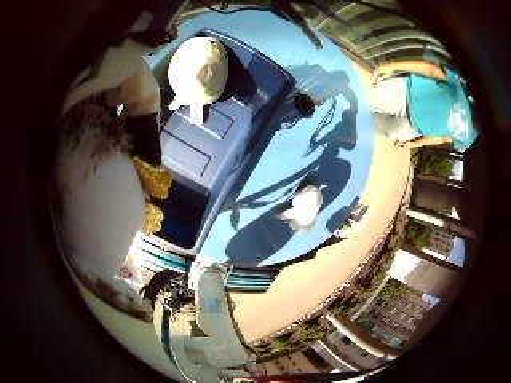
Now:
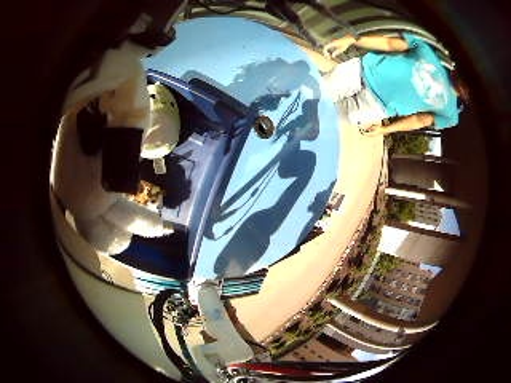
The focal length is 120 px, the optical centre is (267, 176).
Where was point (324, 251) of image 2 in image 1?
[337, 264]
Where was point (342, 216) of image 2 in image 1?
[361, 229]
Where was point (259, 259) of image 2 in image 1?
[278, 250]
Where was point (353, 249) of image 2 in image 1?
[365, 269]
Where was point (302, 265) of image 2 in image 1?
[312, 274]
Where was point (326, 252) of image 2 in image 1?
[338, 265]
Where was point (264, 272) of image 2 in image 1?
[278, 268]
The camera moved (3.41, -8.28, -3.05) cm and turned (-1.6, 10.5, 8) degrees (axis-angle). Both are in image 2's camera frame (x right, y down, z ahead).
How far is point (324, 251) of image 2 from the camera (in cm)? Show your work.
Match in image 1: (337, 264)
Lens distortion: too large to triangulate
Depth by eye ≈ 246.2 cm
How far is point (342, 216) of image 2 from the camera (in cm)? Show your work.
Match in image 1: (361, 229)
Lens distortion: too large to triangulate
Depth by eye ≈ 265.7 cm
